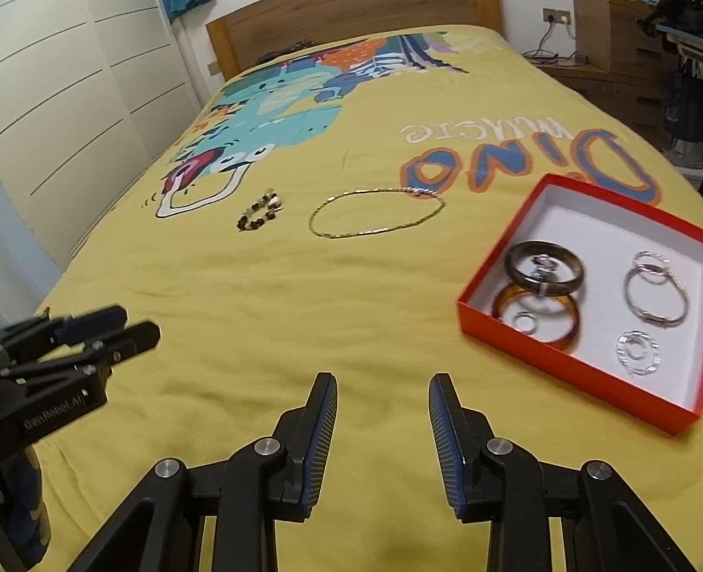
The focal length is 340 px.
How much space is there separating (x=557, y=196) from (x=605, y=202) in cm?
5.7

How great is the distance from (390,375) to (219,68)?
208.3cm

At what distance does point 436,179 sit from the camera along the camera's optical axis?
40.1 centimetres

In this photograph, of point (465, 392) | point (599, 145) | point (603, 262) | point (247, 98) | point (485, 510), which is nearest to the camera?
point (485, 510)

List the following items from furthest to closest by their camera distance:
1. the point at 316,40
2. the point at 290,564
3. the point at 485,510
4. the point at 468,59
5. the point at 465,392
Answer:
the point at 316,40
the point at 468,59
the point at 465,392
the point at 290,564
the point at 485,510

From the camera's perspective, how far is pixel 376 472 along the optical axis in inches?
7.55

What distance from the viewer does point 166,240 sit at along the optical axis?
507 mm

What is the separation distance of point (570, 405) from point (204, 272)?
415 millimetres

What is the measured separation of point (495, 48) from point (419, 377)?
132.0 centimetres

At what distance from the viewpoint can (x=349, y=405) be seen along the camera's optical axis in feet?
0.769

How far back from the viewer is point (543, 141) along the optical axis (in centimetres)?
40.8

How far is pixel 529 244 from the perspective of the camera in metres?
0.278

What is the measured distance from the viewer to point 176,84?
1561 millimetres

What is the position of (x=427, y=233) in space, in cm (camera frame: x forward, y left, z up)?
(33.7, -7.7, 5.4)

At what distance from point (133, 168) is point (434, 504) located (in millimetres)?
1756

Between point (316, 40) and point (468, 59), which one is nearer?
point (468, 59)

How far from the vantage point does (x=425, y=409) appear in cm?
21.8

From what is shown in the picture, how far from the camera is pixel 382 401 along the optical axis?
0.758ft

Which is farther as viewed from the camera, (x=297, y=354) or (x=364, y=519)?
(x=297, y=354)

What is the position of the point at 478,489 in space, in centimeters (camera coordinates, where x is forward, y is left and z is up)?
(6.1, -2.7, -4.5)

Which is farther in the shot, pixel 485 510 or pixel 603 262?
pixel 603 262

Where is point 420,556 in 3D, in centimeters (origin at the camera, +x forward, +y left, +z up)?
(14.5, -3.6, -15.5)

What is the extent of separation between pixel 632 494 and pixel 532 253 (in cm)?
26.8
